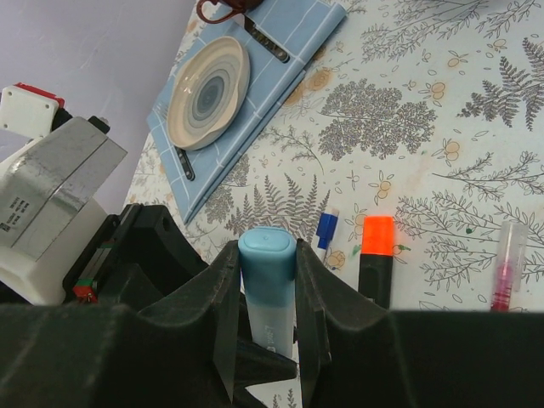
Prompt: Measure the width of the orange cap from the image.
A) 2.4 centimeters
B) 8.1 centimeters
C) 4.4 centimeters
Response: A

Prompt: How far away from the viewer does the light blue pen sit?
A) 13.0 centimeters
B) 8.6 centimeters
Response: A

Prompt: Next, the distance between the light blue pen at pixel <267, 248> and the orange cap at pixel <378, 229>.
A) 16.9 centimeters
B) 33.2 centimeters
Response: A

Prompt: Can you tell how far the orange cap is from the camera?
A) 57.4 centimeters
B) 27.4 centimeters
Response: B

